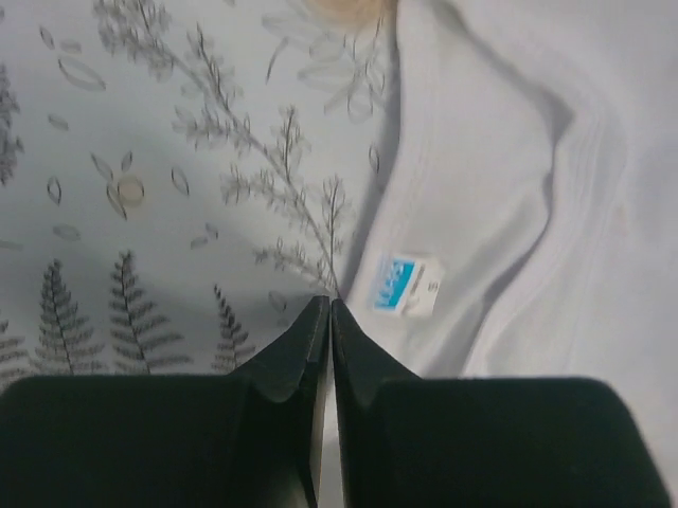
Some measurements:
Tell me how far into the scene the point at 334,109 sits, measured from the camera.
13.0 centimetres
How far is the point at 106,147 located from the point at 261,196?
4.5 centimetres
Please tell me the depth of the point at 261,196 as seen from the camera.
13.2 centimetres
What's the distance to the point at 387,160 from the camera position?
14.1 centimetres
What's the depth to the point at 208,193?
12.7 centimetres
In this photo, does the point at 139,151 lie less than 5.8 centimetres from the point the shot was taken from? True or false?
False
please estimate depth for the point at 106,147
11.4 centimetres
